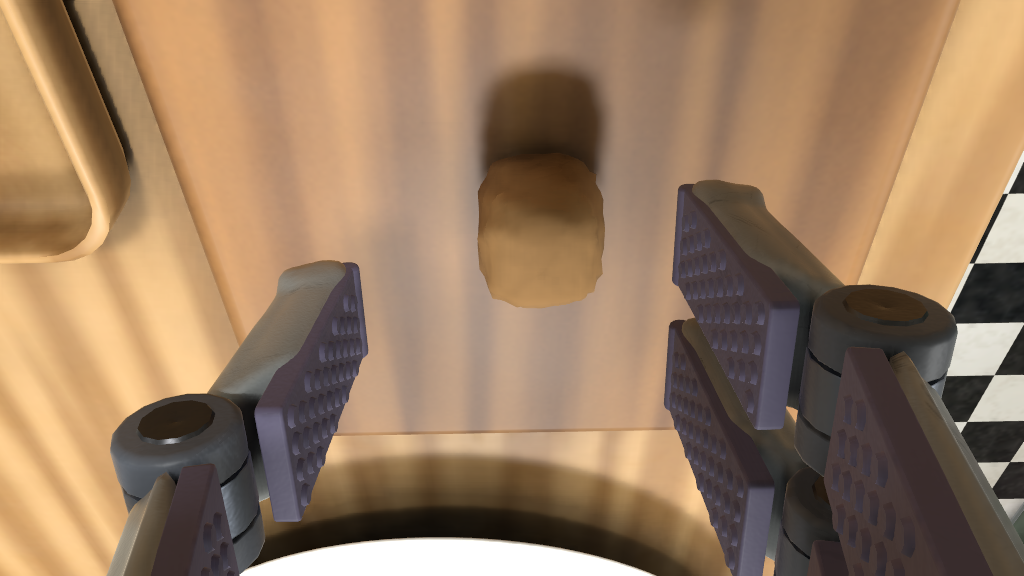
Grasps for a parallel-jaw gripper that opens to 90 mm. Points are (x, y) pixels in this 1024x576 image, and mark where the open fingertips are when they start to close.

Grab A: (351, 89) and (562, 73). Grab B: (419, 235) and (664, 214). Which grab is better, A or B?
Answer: B

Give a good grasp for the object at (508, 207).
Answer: [[431, 206], [647, 204]]

